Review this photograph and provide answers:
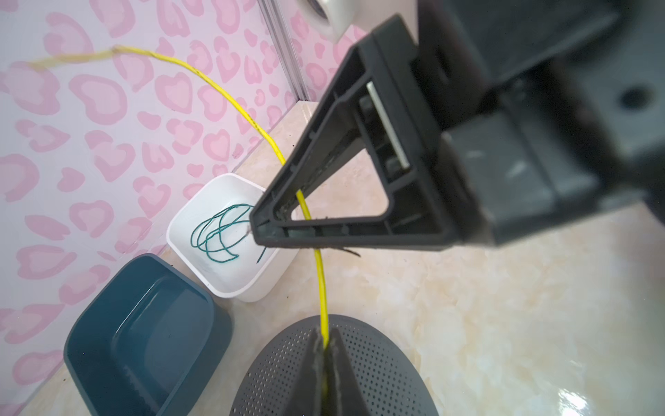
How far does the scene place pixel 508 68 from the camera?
0.045 m

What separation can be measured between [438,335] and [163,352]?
0.399 meters

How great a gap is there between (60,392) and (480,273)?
66.5 centimetres

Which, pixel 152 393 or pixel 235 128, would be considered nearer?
pixel 152 393

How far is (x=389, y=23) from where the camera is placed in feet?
0.231

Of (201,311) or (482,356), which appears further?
(201,311)

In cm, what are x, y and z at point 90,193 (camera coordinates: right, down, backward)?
(-40.9, -2.3, -40.8)

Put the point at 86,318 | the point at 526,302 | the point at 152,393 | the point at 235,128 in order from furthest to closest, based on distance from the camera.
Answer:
the point at 235,128 → the point at 86,318 → the point at 152,393 → the point at 526,302

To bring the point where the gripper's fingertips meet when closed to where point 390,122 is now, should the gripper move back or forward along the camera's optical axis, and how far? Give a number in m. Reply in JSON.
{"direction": "back", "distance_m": 0.026}

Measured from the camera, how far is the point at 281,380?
23.6 cm

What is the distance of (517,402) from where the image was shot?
228 mm

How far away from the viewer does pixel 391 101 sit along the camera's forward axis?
0.068m

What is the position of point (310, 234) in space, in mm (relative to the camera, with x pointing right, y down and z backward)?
(-5, 10, -94)

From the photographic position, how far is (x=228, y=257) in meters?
0.428

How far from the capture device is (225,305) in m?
0.379

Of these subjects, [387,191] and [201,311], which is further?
[201,311]

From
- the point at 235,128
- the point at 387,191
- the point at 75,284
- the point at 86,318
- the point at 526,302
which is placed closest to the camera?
the point at 387,191

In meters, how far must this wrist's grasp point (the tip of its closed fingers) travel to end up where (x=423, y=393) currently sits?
0.167

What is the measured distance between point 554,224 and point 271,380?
27.1 cm

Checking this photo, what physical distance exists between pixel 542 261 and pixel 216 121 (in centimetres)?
63.9

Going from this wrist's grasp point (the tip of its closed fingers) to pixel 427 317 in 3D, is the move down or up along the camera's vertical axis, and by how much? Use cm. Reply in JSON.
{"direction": "down", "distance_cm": 7.6}

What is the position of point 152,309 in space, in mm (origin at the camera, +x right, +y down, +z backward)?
(-302, 168, -410)

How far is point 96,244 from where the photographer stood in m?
0.432

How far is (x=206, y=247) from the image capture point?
45.5 cm

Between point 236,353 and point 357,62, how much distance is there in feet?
1.225

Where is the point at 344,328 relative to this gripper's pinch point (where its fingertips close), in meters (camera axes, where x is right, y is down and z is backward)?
(0.023, 0.068, -0.152)

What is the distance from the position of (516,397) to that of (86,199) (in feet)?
2.158
